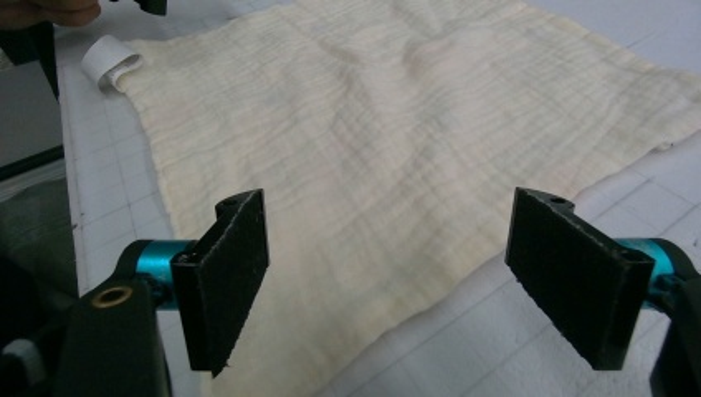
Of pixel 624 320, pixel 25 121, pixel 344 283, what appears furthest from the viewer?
pixel 25 121

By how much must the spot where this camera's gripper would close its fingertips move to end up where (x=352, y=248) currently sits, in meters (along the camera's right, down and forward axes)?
(-0.008, 0.015, 0.041)

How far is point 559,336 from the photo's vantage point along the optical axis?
0.12m

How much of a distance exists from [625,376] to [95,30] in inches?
17.66

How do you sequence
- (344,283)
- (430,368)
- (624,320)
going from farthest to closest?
(344,283), (430,368), (624,320)

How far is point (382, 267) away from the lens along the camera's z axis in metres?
0.15

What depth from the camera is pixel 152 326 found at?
0.06 meters

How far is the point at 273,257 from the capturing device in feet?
0.51

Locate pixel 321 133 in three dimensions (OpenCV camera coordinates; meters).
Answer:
(-0.016, -0.037, 0.205)

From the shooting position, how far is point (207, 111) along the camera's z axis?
0.23 meters

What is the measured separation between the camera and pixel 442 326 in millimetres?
129

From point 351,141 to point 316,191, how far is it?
3.9cm

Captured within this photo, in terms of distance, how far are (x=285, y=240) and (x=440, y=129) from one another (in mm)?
104

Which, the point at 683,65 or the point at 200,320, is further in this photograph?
the point at 683,65

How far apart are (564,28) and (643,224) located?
17.2 centimetres

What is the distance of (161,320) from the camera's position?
13.3 cm

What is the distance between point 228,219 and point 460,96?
0.17 m

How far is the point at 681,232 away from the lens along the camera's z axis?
0.14 metres

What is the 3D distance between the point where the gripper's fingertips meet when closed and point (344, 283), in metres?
0.04

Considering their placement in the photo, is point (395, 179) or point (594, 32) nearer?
point (395, 179)

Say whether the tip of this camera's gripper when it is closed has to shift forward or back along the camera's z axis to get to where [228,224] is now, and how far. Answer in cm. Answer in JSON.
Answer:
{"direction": "back", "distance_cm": 3.1}

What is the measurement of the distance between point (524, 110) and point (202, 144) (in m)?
0.19

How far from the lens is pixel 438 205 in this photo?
164mm

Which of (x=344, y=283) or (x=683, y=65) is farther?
(x=683, y=65)

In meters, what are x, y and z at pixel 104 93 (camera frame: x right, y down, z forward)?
(-0.177, -0.076, 0.258)

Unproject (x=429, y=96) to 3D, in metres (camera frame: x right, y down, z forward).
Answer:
(0.048, -0.061, 0.218)

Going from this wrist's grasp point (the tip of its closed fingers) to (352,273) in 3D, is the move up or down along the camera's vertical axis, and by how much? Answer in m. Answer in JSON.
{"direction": "down", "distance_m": 0.024}
